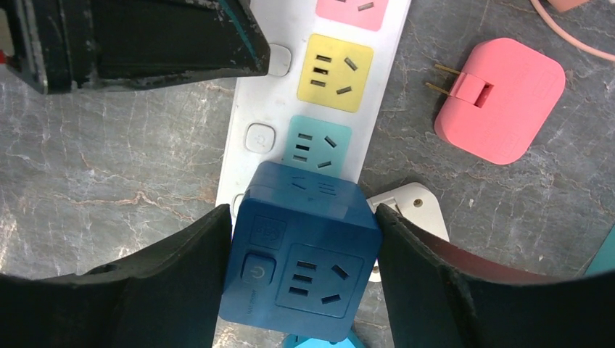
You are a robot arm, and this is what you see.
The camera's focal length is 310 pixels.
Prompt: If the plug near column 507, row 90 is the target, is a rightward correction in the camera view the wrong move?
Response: No

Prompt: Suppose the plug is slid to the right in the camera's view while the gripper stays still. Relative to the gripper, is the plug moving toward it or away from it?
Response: Away from it

